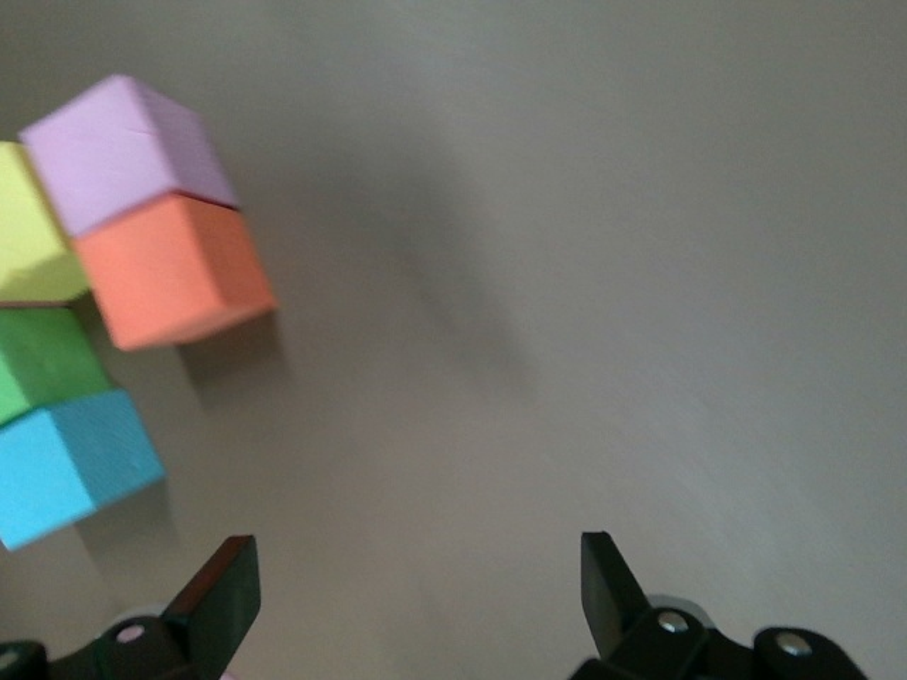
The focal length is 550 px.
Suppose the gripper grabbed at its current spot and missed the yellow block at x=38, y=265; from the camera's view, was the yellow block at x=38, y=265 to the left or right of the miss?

left

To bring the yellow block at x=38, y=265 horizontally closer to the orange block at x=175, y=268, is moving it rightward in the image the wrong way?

no

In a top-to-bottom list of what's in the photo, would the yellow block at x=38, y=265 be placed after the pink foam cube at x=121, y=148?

yes

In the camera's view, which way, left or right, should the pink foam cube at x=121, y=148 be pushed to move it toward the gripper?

right

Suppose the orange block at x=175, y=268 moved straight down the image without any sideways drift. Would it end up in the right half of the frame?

no

